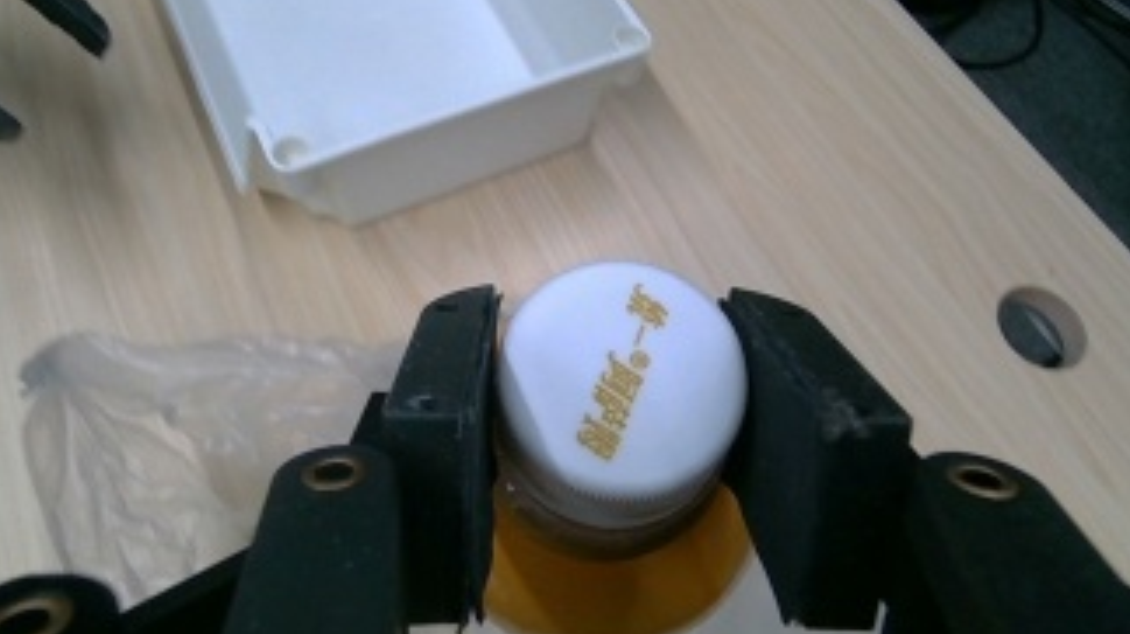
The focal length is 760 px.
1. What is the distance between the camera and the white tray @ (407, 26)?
0.47 m.
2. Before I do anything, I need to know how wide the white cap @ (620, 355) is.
0.03 m.
